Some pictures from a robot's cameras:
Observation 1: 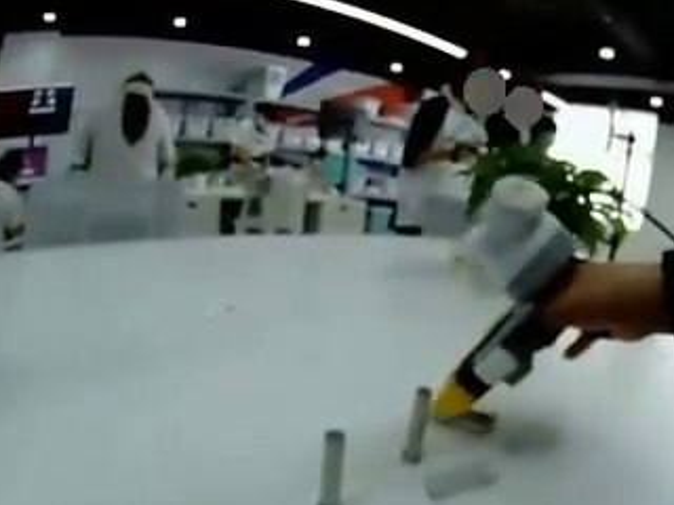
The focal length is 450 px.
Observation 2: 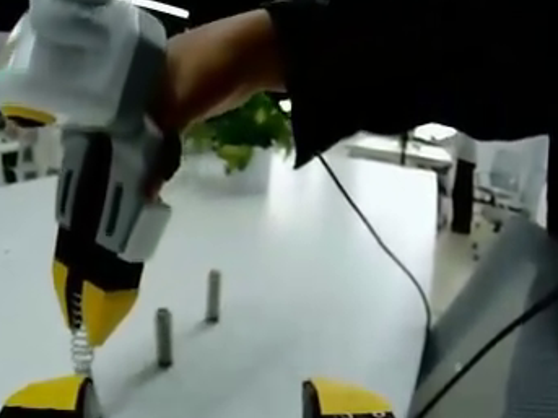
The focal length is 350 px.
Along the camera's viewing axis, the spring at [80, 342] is 176 mm out.
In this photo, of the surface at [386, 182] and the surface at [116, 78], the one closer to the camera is the surface at [116, 78].
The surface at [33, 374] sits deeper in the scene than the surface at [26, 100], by 114 mm.
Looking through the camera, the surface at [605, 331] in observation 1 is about 286 mm away.
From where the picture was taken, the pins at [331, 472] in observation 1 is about 232 mm away.
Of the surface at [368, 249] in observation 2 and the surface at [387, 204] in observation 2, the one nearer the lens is the surface at [368, 249] in observation 2.
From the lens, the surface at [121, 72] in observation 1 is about 4757 mm away.
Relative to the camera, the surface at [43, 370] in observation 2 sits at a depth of 228 mm.
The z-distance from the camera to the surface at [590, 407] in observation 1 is 395 mm.
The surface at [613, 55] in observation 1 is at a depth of 3900 mm.
